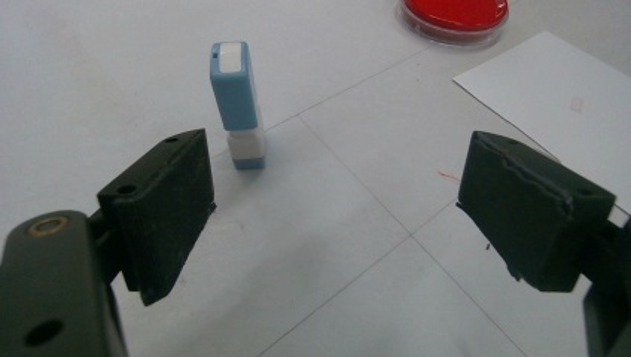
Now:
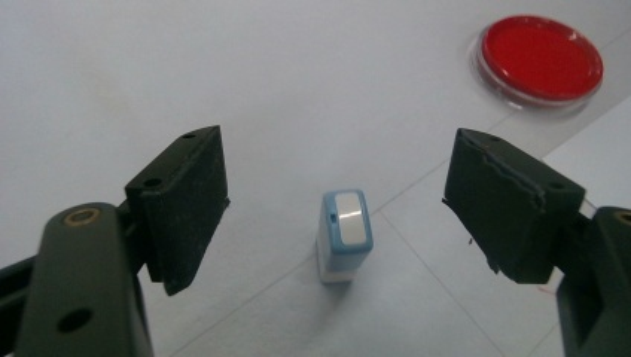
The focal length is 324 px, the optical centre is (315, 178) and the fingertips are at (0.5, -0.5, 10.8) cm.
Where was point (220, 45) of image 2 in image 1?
out of view
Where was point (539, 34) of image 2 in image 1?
out of view
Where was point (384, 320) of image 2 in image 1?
[292, 197]
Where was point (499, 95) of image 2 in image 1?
[418, 32]
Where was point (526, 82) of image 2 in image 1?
[440, 16]
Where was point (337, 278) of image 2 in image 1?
[247, 155]
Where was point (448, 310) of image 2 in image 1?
[353, 189]
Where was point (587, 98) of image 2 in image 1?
[499, 28]
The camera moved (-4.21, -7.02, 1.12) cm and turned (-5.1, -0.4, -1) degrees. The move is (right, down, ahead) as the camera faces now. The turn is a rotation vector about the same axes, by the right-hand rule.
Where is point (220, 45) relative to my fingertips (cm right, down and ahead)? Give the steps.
Same point in image 1: out of view, so can't triangulate
Estimated depth ≈ 22.7 cm
Right of the camera = (x - centre x) · depth / focal length = (220 - 315) · 22.7 / 324 = -6.7 cm
Down from the camera = (y - centre y) · depth / focal length = (45 - 178) · 22.7 / 324 = -9.3 cm
From the fingertips = (right, down, depth) - fingertips = (-6.7, -9.3, 22.7) - (0.5, -0.5, 10.8) = (-7.2, -8.8, 11.9) cm
Between the fingers? no
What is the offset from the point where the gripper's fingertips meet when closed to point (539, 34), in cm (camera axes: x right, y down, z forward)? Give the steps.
Same point in image 1: out of view, so can't triangulate
Estimated depth ≈ 22.4 cm
Right of the camera ≈ 15.6 cm
Down from the camera ≈ -10.1 cm
From the fingertips = (right, down, depth) - fingertips = (15.6, -10.1, 22.4) - (0.5, -0.5, 10.8) = (15.1, -9.6, 11.6) cm
Between the fingers? no
